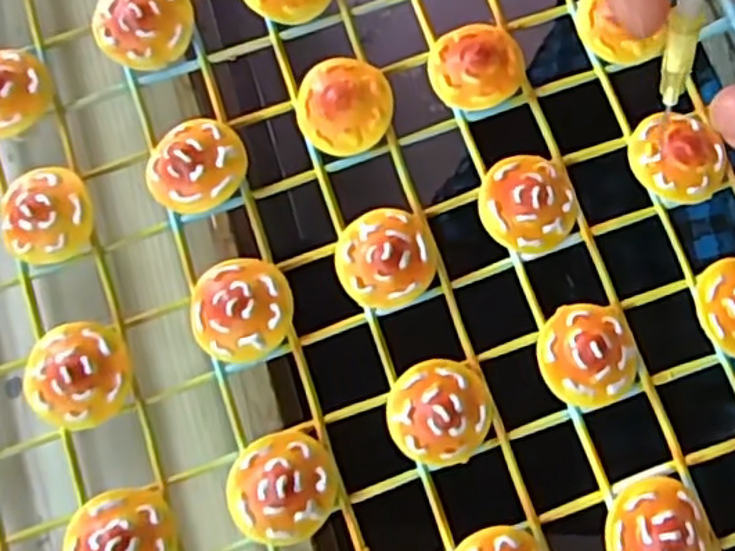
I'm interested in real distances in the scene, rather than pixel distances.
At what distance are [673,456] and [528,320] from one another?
3.9 cm

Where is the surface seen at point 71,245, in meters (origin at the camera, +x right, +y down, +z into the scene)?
(-0.057, -0.006, 0.176)

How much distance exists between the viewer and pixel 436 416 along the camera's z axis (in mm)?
155

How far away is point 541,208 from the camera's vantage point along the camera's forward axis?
15.8 cm

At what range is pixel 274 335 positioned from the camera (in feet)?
0.541

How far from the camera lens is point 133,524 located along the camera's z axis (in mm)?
162

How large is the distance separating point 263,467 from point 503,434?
4.5cm

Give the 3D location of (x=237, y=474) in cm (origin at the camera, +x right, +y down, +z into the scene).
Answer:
(-2.3, 3.6, 15.9)

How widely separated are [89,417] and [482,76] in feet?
0.335

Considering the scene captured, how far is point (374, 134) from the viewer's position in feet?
0.561

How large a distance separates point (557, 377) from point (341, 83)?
7.4 cm

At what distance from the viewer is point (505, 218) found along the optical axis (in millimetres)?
159

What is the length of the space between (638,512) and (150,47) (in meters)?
0.136

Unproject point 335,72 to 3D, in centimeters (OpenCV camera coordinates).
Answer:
(-0.5, -4.3, 17.2)

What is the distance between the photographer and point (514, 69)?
6.56 inches

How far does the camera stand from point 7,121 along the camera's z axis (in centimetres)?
18.1

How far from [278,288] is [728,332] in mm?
88

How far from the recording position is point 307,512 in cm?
15.7
